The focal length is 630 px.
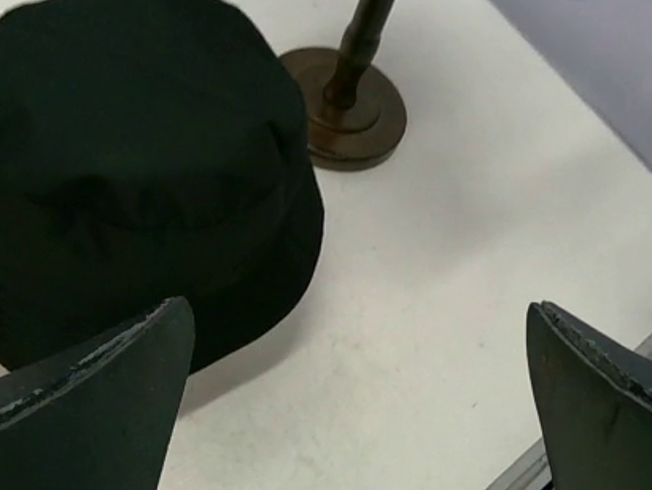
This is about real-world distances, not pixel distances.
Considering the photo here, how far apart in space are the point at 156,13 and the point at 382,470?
0.35 metres

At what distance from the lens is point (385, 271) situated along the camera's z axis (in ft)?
1.87

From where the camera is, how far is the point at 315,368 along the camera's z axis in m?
0.51

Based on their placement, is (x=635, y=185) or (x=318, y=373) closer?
(x=318, y=373)

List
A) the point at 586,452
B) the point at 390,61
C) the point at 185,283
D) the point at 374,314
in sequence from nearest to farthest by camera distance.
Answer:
the point at 586,452, the point at 185,283, the point at 374,314, the point at 390,61

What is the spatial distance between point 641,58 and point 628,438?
811 mm

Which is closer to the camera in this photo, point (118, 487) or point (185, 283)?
point (118, 487)

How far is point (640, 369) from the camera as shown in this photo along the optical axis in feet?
0.31

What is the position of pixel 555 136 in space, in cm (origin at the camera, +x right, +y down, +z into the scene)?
(27.8, -13.2, 73.3)

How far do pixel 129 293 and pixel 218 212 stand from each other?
0.06 m

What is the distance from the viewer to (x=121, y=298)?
330mm

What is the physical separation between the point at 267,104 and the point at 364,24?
26.2 centimetres

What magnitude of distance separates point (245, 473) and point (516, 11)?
737 mm

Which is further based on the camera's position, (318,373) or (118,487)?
(318,373)

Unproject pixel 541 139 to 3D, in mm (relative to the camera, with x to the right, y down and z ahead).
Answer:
(257, -126, 724)

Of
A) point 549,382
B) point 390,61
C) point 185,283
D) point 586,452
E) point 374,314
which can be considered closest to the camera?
point 586,452

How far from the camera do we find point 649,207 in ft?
2.34

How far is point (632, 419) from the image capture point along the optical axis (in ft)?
0.27

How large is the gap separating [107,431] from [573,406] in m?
0.08

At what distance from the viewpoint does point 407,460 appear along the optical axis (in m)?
0.48

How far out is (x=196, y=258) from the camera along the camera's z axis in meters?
0.33

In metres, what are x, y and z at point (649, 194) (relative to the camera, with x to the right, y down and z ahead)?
(0.394, -0.061, 0.727)

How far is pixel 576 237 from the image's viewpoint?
2.147 feet
